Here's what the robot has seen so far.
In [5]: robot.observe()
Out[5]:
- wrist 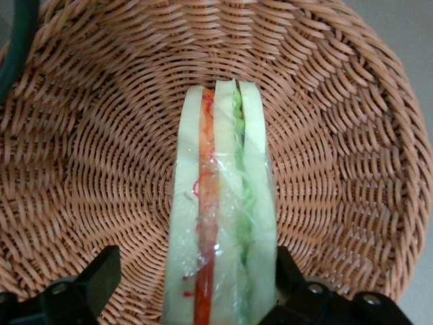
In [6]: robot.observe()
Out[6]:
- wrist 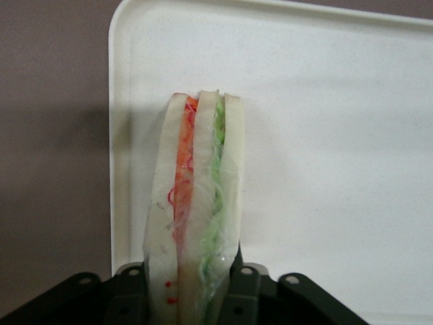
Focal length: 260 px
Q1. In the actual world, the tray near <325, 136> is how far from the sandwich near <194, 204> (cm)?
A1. 13.0 cm

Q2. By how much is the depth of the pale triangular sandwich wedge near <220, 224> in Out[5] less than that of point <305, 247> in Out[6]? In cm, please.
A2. 10.3 cm

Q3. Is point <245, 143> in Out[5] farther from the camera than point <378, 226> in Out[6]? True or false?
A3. False

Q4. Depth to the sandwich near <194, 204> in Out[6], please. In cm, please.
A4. 11.7 cm

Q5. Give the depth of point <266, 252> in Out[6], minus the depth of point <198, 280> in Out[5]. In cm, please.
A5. 10.4 cm

